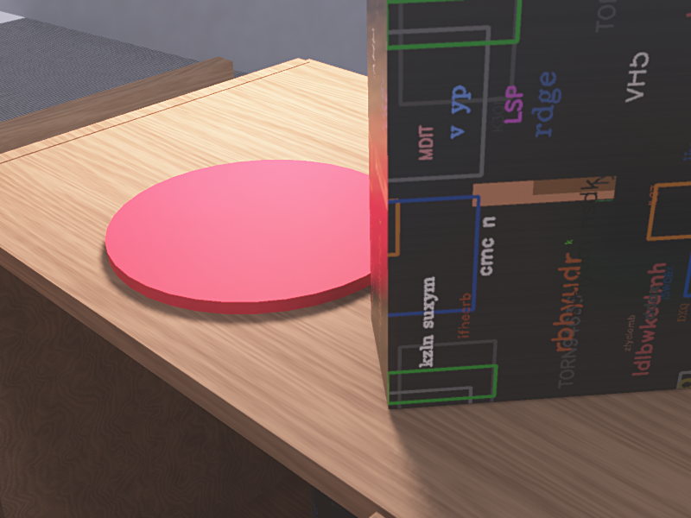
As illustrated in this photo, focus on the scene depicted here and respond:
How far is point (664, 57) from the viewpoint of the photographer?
0.19 meters

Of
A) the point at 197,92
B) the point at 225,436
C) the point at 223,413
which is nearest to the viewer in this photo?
the point at 223,413

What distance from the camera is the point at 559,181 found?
200 mm

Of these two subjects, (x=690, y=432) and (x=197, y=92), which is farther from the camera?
(x=197, y=92)

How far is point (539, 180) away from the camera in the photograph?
200 millimetres

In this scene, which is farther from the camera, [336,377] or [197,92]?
[197,92]

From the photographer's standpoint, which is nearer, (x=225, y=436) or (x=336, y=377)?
(x=336, y=377)

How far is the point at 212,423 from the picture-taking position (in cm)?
49.2

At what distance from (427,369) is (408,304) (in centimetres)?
1.9

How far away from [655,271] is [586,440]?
4.1 cm

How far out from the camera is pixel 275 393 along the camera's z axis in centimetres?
23.4

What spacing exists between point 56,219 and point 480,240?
0.17 m

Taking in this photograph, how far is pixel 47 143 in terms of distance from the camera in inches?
14.72

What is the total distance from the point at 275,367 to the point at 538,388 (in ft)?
0.21

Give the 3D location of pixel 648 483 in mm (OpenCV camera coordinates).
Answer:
(64, 48, 203)

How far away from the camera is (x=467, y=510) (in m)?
0.20

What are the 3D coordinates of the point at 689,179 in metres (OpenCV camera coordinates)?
(0.072, -0.017, 0.202)

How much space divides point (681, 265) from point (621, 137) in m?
0.04

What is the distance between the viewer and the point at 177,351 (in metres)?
0.25

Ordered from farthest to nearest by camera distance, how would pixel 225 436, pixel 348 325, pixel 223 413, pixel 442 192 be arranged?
pixel 225 436, pixel 348 325, pixel 223 413, pixel 442 192

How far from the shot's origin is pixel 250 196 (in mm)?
320

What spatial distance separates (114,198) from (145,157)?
0.116ft

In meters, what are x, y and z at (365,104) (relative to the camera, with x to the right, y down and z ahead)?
(0.009, -0.065, 0.405)
